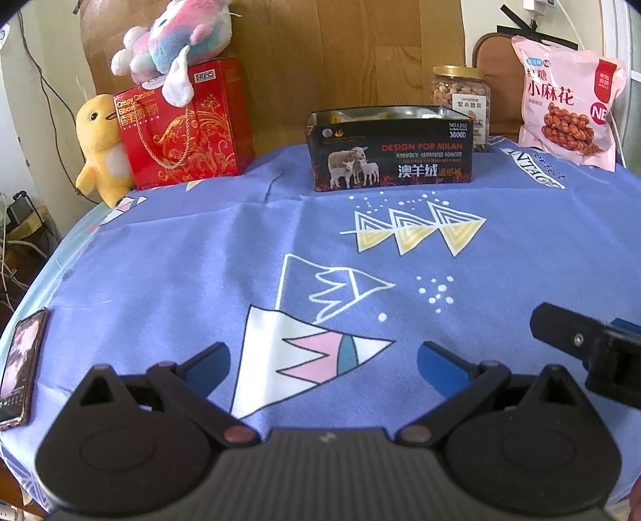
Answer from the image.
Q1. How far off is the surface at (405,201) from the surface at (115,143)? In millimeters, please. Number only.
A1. 475

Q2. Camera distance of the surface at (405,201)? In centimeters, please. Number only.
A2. 29.8

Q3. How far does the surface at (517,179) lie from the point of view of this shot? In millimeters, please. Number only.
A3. 328

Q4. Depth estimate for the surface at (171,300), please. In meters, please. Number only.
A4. 0.231

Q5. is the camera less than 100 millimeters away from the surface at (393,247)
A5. no

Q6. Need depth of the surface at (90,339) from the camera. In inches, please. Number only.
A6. 8.1

